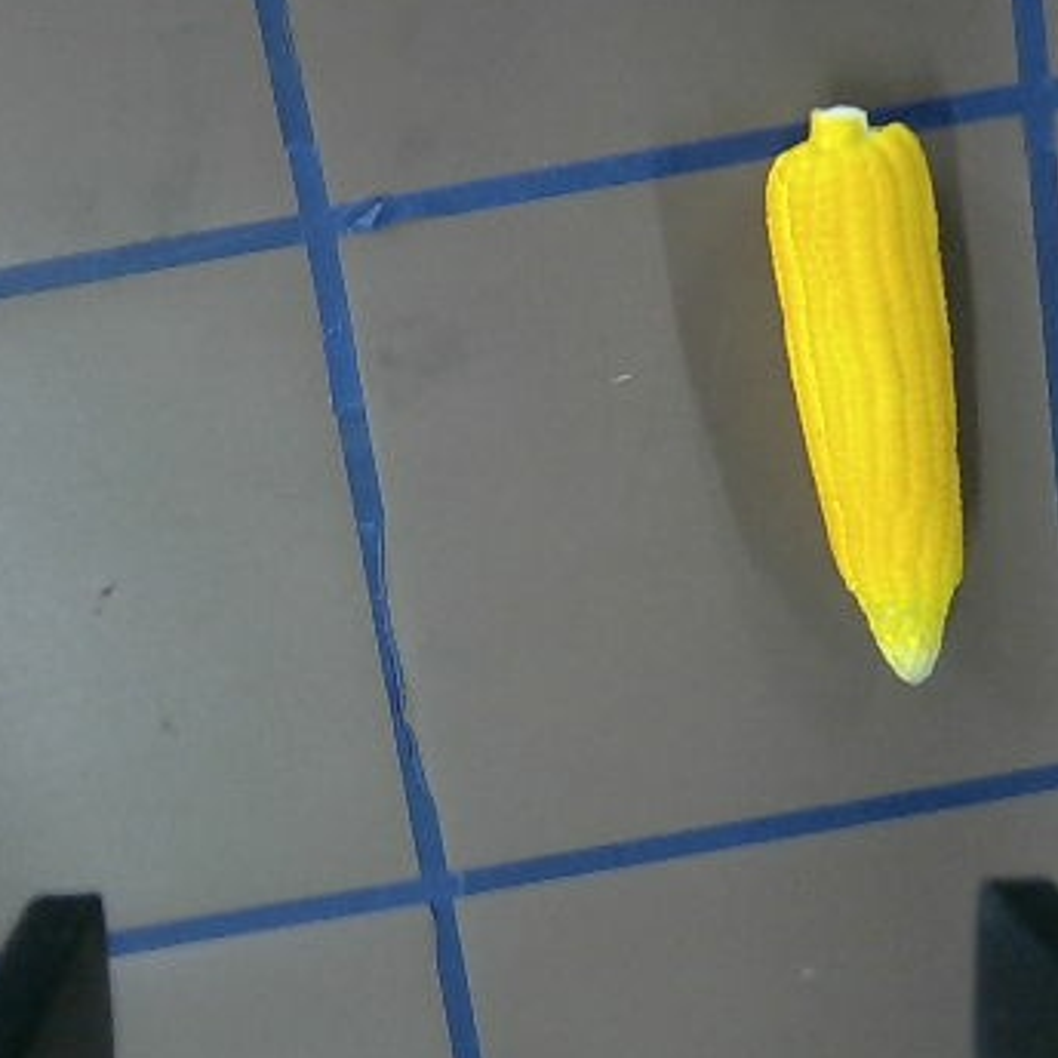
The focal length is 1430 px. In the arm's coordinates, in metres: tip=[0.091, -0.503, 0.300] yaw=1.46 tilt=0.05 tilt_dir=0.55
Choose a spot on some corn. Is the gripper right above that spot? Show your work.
Corn: pixel (847, 204)
Spot straight below the gripper: (440, 442)
Gap right in the image ~ 0.120 m
Gap up in the image ~ 0.077 m
Image right, in the arm's axes = (cos(yaw), sin(yaw)) = (cos(1.46), sin(1.46)) = (0.111, 0.994)
Image up, in the arm's axes = (-sin(yaw), cos(yaw)) = (-0.994, 0.111)
Move = gap right * image right + gap up * image up = 0.120 * (0.111, 0.994) + 0.077 * (-0.994, 0.111) = (-0.063, 0.128) m
Target = tip + move = (0.091, -0.503) + (-0.063, 0.128) = (0.028, -0.375) m
Length of the move = sqrt((-0.063)**2 + 0.128**2) = 0.143 m
Lined up (within 0.02 m)? 0.143 >= 0.02, so no
